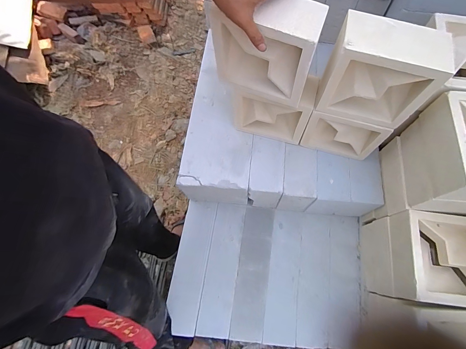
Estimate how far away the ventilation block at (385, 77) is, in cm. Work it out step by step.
Edges: (334, 45), (453, 75)
Actual size: about 25.4 cm
Size in pixels = sqrt((453 - 334)^2 + (75 - 45)^2) = 123 px
Focal length: about 270 px
Distance from the camera = focal length * actual size / size in pixels = 270 * 25.4 / 123 = 55.8 cm
